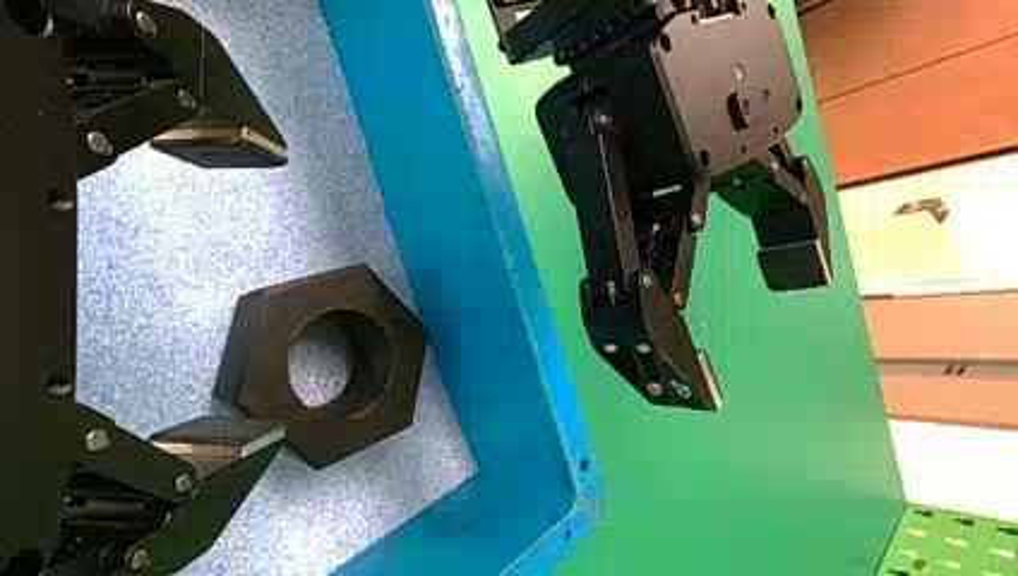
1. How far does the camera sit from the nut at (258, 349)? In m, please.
The nut at (258, 349) sits about 0.234 meters away.
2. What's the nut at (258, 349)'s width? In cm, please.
Best guess: 10.2 centimeters.
